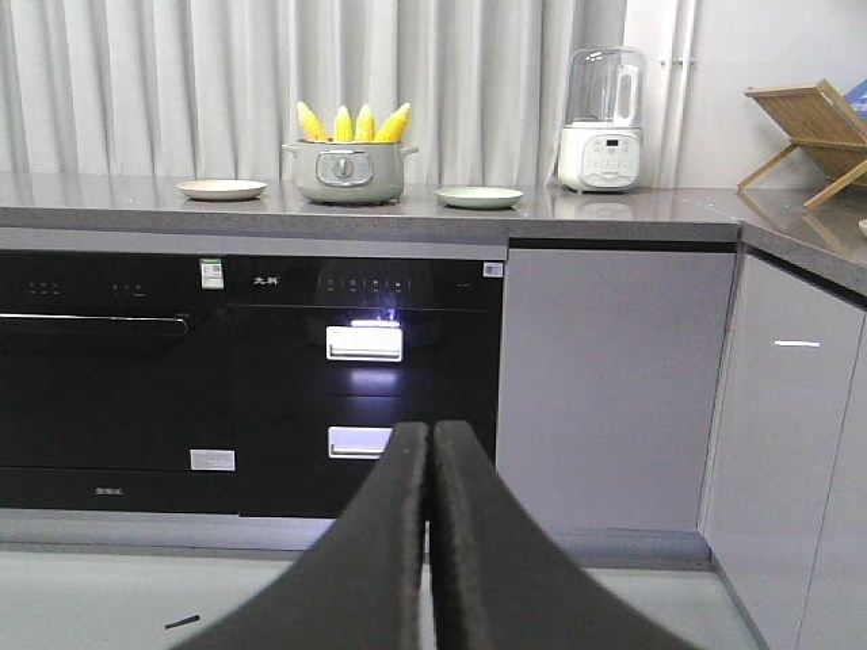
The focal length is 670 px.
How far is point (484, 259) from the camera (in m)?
1.379
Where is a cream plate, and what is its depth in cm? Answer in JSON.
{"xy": [221, 190], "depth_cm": 148.6}
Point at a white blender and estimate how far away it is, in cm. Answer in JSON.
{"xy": [600, 122], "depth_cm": 179.4}
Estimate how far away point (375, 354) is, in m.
1.448
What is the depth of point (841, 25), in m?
1.800
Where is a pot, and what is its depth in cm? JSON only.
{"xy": [347, 172], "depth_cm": 141.0}
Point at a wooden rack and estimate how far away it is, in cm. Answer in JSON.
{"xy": [812, 127], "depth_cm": 165.0}
